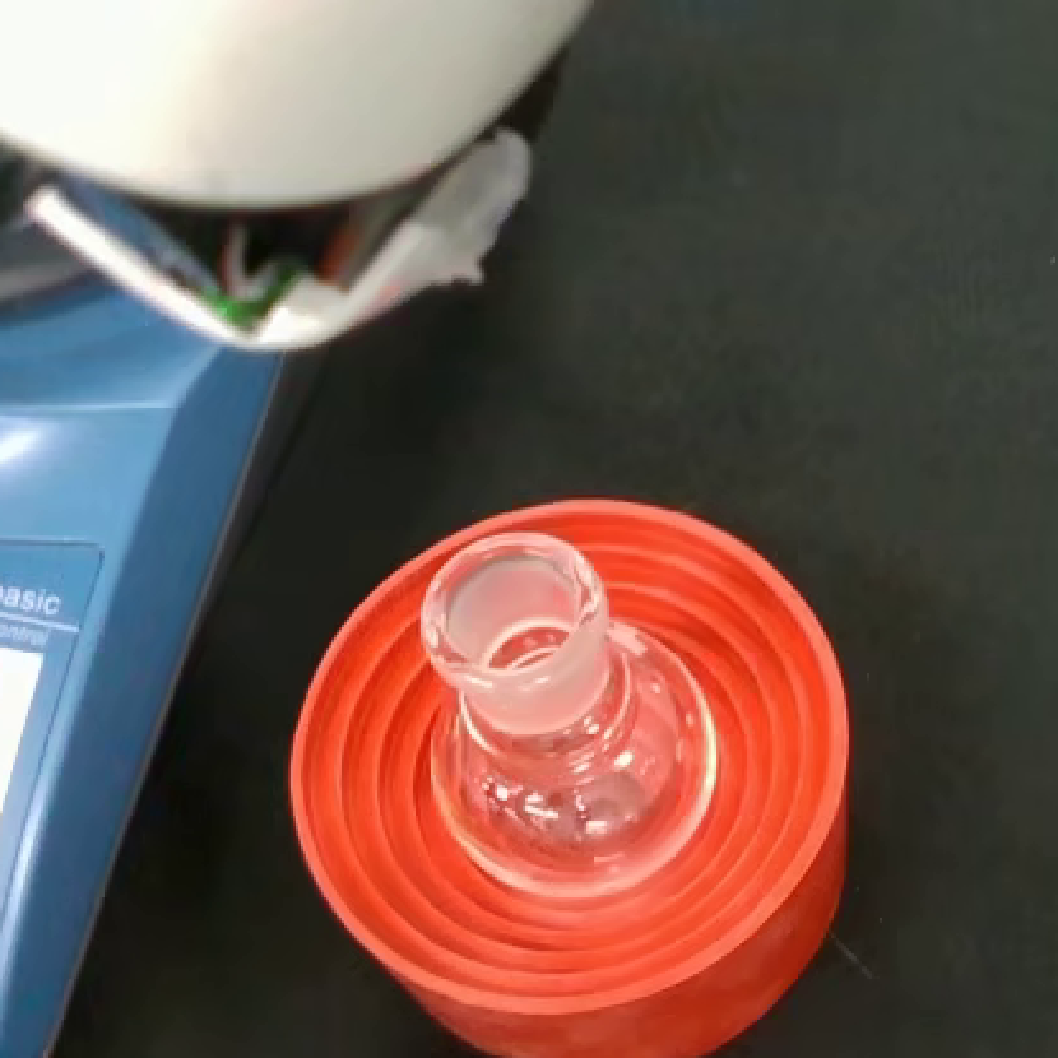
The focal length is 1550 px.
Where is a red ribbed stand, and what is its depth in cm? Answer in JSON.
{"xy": [630, 982], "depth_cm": 24.7}
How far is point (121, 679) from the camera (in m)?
0.275
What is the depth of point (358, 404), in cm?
35.8
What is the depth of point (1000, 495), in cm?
33.9
